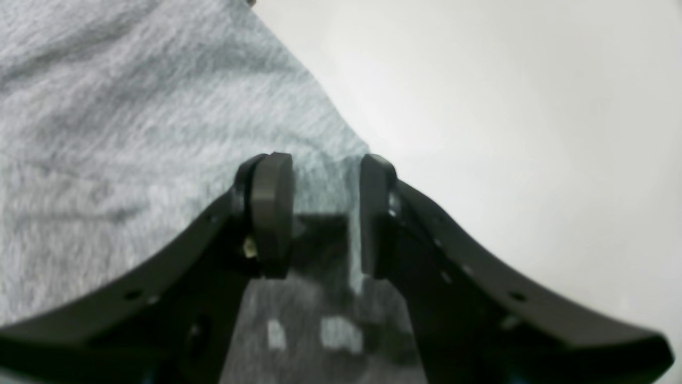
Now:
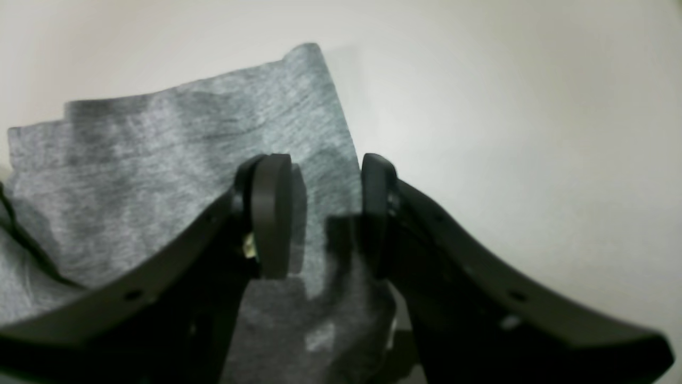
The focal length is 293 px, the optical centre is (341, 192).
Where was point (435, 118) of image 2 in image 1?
[342, 48]
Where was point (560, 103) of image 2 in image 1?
[450, 49]
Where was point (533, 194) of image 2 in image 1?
[420, 128]
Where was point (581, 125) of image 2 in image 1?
[465, 70]
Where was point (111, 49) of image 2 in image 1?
out of view
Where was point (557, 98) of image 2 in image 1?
[448, 44]
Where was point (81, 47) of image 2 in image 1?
out of view
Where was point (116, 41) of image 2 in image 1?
out of view
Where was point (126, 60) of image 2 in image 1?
out of view
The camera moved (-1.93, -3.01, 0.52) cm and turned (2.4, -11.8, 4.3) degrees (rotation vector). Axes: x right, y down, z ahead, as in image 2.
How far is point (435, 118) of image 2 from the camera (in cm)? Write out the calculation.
In image 1: (342, 48)
Lens distortion: small
With the camera's turn undone = (342, 48) rotated by (-2.4, 11.8, -4.3) degrees = (392, 59)
Shift in y = 59 - 118 = -59 px
Pixels from centre = 59 - 192 = -133 px
Depth = (focal length · move down - pixels from centre · move ahead) / shift = (293 · (-3.01) - (-133) · 0.52) / (-59) = (-881.93 - (-69.16)) / (-59) = -812.77 / (-59) = 13.8 cm
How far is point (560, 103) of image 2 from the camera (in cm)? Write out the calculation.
In image 1: (450, 49)
Lens distortion: small
With the camera's turn undone = (450, 49) rotated by (-2.4, 11.8, -4.3) degrees = (510, 40)
Shift in y = 40 - 103 = -63 px
Pixels from centre = 40 - 192 = -152 px
Depth = (focal length · move down - pixels from centre · move ahead) / shift = (293 · (-3.01) - (-152) · 0.52) / (-63) = (-881.93 - (-79.04)) / (-63) = -802.89 / (-63) = 12.7 cm
